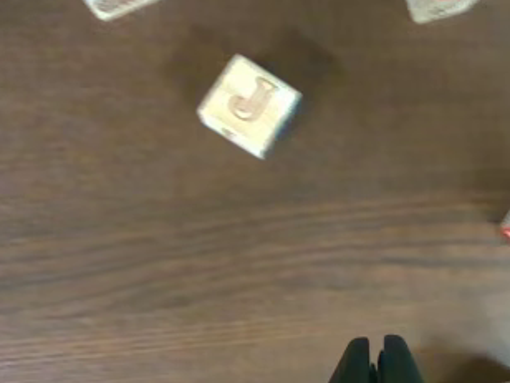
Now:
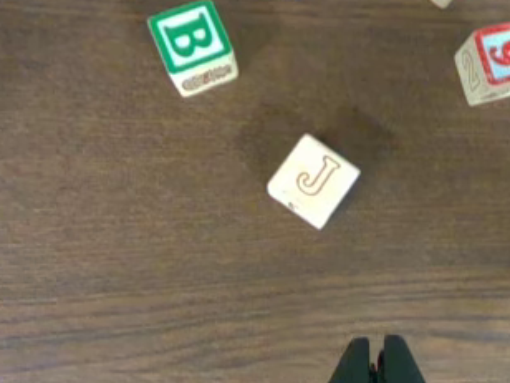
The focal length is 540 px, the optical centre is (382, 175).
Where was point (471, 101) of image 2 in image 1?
[416, 19]
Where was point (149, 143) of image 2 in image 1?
[67, 73]
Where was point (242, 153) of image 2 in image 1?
[172, 81]
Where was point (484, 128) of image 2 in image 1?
[431, 48]
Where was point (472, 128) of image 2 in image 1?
[419, 48]
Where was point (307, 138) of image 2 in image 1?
[238, 59]
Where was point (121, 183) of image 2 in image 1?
[38, 117]
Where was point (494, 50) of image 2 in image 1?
out of view
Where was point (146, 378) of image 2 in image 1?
[84, 323]
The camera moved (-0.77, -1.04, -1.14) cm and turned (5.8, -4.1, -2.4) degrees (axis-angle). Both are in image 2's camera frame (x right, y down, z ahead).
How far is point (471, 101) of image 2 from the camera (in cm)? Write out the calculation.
Same point in image 1: (416, 19)
Lens distortion: small
With the camera's turn undone = (416, 19) rotated by (-5.8, 4.1, 2.4) degrees = (459, 78)
Parallax in y = 78 - 101 = -23 px
Pixels from centre = 78 - 175 = -97 px
Depth = (focal length · move down - pixels from centre · move ahead) / parallax = (540 · (-1.04) - (-97) · (-1.14)) / (-23) = (-561.6 - 110.58) / (-23) = -672.18 / (-23) = 29.2 cm
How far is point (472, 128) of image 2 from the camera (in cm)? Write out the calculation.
Same point in image 1: (419, 48)
Lens distortion: small
With the camera's turn undone = (419, 48) rotated by (-5.8, 4.1, 2.4) degrees = (461, 106)
Parallax in y = 106 - 128 = -22 px
Pixels from centre = 106 - 175 = -69 px
Depth = (focal length · move down - pixels from centre · move ahead) / parallax = (540 · (-1.04) - (-69) · (-1.14)) / (-22) = (-561.6 - 78.66) / (-22) = -640.26 / (-22) = 29.1 cm
